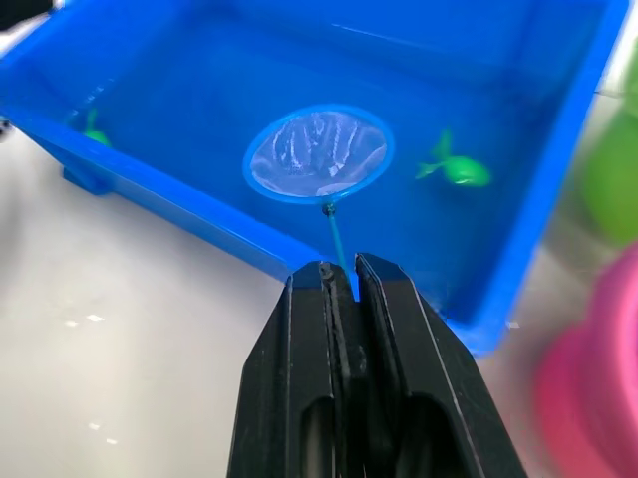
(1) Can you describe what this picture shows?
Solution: A black gripper holds a small blue-rimmed scoop net over a blue tray with green fish-shaped toys in it, with green and pink plastic objects off to the right on a pale surface.
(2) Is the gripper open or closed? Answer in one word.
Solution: Closed
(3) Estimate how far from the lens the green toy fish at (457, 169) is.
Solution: Around 20.9 centimetres.
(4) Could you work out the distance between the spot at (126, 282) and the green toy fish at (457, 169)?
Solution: Around 19.9 centimetres.
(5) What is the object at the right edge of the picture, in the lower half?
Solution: A pink round plastic container
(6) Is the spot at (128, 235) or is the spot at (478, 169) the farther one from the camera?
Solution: The spot at (128, 235).
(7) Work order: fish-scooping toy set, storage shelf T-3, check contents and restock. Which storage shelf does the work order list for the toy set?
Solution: Shelf T-3
